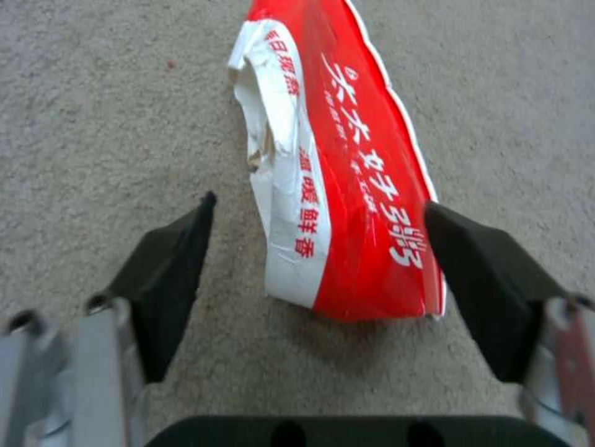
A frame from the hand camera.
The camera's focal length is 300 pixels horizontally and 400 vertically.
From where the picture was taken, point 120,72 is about 16.9 cm away.
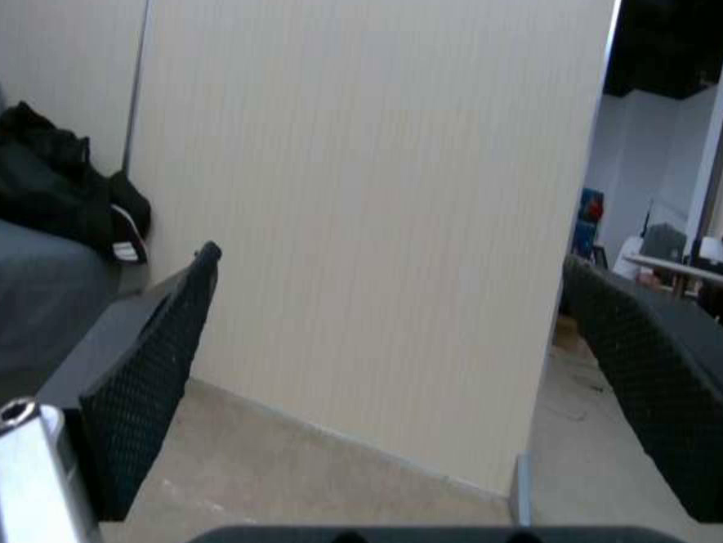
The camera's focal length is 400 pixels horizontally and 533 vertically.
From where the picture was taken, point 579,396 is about 234.5 cm away.
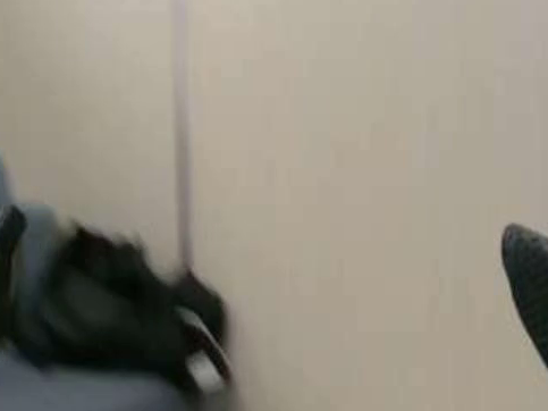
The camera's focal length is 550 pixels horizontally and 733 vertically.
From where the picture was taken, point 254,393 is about 120.2 cm away.
